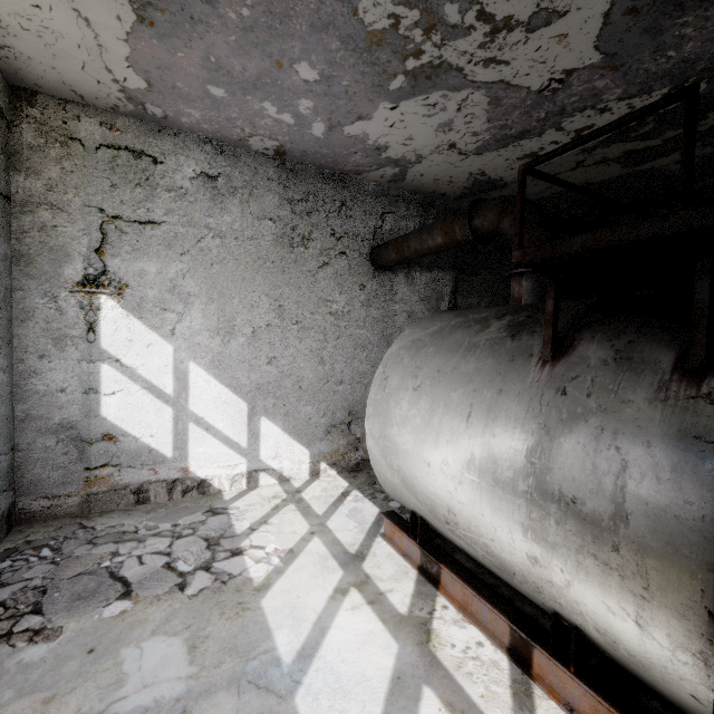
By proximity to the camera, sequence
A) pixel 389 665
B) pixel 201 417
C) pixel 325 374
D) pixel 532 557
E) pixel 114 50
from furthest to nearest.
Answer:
pixel 325 374
pixel 201 417
pixel 114 50
pixel 389 665
pixel 532 557

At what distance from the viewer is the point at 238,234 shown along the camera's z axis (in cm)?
711

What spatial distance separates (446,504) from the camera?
160 inches

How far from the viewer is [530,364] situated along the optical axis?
11.2ft

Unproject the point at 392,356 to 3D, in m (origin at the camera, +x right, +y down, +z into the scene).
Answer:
(0.53, -0.01, 5.43)

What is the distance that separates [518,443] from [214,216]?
659 centimetres

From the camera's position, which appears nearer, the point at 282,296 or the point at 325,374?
the point at 282,296

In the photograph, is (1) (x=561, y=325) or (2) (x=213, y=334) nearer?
(1) (x=561, y=325)

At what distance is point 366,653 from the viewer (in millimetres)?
3621

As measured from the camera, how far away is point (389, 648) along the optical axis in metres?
3.68

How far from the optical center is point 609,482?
2504mm

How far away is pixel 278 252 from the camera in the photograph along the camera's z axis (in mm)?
7508

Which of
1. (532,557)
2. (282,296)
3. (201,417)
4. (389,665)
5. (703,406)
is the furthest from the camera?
(282,296)

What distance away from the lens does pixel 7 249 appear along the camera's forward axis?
5.41 metres

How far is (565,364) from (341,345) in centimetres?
563

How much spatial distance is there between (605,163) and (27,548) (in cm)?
1207

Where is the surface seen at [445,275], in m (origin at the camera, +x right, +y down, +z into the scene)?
(2.40, -2.22, 9.66)

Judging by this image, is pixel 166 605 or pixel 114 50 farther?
pixel 114 50

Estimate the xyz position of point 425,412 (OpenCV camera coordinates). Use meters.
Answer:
(0.83, 0.67, 4.32)

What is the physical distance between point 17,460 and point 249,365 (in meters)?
3.91

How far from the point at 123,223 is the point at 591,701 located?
8.59 metres

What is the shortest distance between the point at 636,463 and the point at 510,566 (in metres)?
1.74

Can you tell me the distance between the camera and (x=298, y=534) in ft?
18.9
